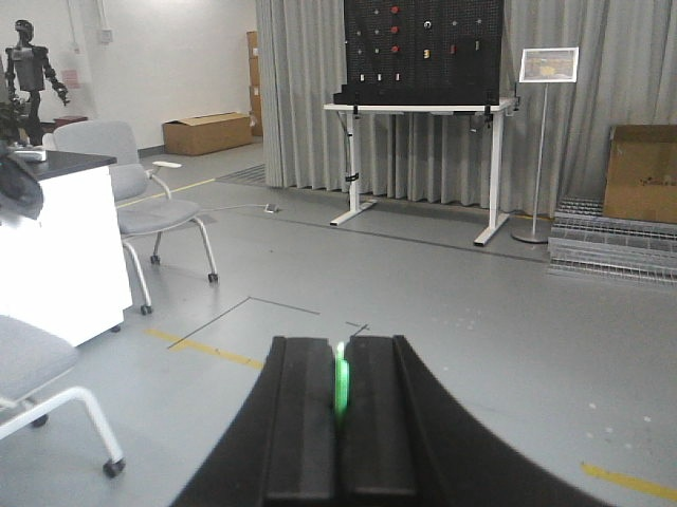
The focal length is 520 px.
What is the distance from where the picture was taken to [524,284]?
2640 millimetres

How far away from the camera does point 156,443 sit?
164.0 cm

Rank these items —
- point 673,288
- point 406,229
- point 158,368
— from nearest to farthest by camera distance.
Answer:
point 158,368 → point 673,288 → point 406,229

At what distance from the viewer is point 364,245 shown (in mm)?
3245

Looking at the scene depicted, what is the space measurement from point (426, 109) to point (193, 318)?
1.79 meters

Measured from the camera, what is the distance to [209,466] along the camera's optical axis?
7.5 centimetres

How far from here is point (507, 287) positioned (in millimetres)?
2607

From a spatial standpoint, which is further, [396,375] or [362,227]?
[362,227]

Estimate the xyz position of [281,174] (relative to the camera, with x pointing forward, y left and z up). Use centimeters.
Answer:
(465.2, 49.8, 55.7)

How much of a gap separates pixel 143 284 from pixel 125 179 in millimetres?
610

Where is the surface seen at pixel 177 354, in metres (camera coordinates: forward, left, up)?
(2.128, 0.650, -0.476)

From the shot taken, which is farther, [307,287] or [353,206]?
[353,206]

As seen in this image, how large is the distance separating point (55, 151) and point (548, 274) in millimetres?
2448

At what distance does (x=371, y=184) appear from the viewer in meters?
4.26

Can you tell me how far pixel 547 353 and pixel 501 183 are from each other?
190.0cm

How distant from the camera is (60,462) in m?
1.58

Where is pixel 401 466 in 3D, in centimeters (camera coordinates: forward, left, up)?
(8.1, -1.0, -3.5)

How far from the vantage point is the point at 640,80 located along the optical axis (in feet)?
10.46

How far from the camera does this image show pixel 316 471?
0.255ft

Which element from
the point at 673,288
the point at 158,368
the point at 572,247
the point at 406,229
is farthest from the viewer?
the point at 406,229

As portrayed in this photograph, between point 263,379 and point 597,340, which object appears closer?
point 263,379

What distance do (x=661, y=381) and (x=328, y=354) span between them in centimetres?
213.4

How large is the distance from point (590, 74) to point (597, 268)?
4.298 feet
